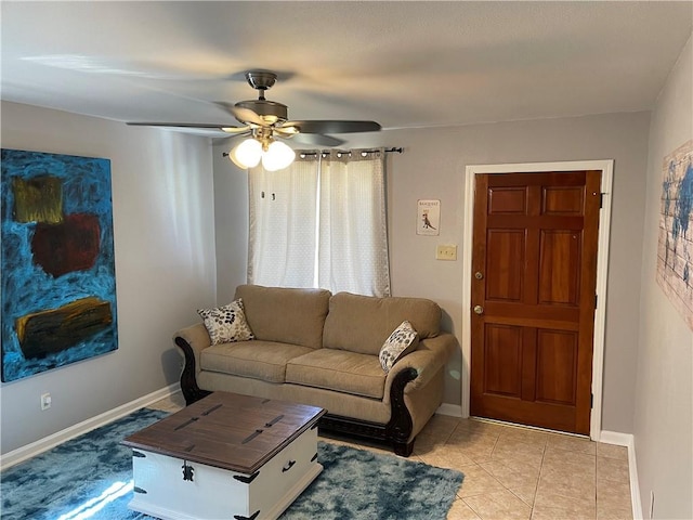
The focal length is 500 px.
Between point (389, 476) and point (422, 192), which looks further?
point (422, 192)

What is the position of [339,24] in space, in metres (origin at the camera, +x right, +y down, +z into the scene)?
(-0.03, -0.86, 1.85)

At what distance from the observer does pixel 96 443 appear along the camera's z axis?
3637 millimetres

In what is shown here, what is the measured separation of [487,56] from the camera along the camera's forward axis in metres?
2.22

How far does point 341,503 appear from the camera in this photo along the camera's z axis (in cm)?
288

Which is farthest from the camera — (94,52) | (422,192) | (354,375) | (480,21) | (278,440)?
(422,192)

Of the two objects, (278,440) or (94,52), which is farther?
(278,440)

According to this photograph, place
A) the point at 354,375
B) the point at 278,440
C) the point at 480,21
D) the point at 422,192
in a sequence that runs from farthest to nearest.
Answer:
the point at 422,192 > the point at 354,375 > the point at 278,440 > the point at 480,21

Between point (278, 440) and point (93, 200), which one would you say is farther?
point (93, 200)

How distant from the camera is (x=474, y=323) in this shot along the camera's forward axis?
407 centimetres

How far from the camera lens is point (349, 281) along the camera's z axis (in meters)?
4.47

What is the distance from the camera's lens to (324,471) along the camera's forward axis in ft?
10.6

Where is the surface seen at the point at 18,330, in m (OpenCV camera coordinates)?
(-2.18, 0.47, 3.35)

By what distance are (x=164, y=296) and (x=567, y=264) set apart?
3.41 m

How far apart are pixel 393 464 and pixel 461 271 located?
1588mm

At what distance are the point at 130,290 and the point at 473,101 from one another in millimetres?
3067

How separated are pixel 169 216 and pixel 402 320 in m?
2.29

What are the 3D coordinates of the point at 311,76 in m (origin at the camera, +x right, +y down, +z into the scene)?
(-0.18, -0.94, 2.58)

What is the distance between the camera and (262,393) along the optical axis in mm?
3881

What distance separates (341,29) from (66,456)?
10.8 feet

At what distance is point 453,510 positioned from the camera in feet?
9.30

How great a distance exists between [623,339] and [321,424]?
2274 millimetres

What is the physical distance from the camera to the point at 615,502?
294cm
